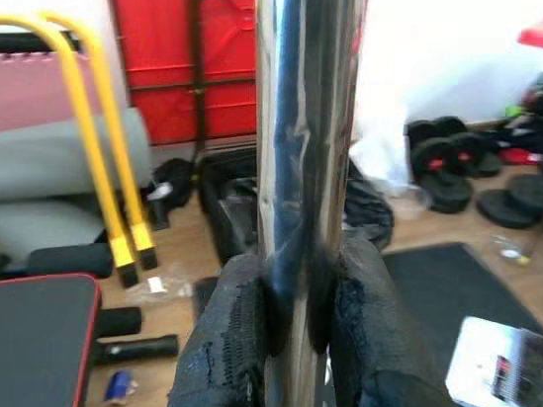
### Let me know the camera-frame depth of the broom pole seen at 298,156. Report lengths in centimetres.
6.8 centimetres.

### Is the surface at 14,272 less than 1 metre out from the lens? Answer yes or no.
Yes.

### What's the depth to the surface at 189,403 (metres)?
0.058 metres.

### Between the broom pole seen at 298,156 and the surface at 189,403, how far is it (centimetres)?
4.2 centimetres.

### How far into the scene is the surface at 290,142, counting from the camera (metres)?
0.067 metres.

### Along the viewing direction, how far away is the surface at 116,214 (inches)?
46.5 inches.

